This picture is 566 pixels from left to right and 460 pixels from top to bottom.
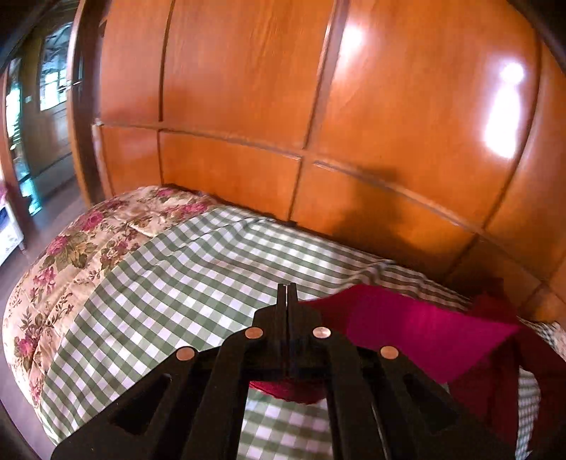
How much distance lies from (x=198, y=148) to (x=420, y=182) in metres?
0.480

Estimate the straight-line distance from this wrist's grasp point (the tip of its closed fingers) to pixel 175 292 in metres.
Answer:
0.215

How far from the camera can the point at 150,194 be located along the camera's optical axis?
44.0 centimetres

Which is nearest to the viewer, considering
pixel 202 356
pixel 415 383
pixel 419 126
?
pixel 415 383

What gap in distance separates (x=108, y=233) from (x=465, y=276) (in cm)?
78.6

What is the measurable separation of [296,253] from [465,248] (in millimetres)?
395

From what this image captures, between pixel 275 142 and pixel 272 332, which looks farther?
pixel 275 142

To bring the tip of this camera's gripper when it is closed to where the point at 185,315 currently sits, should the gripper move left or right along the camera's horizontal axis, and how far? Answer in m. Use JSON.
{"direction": "left", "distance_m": 0.126}

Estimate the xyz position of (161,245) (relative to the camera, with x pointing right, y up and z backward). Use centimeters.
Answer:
(-20.1, -1.5, -32.9)

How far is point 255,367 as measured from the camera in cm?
6.9

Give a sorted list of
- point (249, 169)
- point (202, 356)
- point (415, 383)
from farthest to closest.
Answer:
point (249, 169)
point (202, 356)
point (415, 383)

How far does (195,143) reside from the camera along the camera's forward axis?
0.449m

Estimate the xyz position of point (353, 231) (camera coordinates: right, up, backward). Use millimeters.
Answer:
(156, 12, -455)

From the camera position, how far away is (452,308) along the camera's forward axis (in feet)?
1.076

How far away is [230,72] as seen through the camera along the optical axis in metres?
0.328

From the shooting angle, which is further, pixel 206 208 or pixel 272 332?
pixel 206 208

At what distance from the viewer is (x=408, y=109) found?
272 millimetres

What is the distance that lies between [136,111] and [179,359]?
2.118ft

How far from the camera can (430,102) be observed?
0.805ft

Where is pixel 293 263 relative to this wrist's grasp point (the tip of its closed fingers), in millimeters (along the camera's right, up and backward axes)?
(20, -10, -239)

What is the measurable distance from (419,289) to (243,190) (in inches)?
17.01

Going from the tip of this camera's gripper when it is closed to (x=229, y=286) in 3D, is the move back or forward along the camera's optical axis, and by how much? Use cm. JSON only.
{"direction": "forward", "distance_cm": 17.5}

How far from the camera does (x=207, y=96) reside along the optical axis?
14.66 inches

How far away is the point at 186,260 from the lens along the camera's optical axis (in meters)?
0.327

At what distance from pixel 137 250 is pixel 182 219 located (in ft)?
0.383

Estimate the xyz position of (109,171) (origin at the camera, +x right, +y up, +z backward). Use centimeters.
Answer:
(-65.4, 24.8, -61.5)

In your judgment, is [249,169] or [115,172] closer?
[249,169]
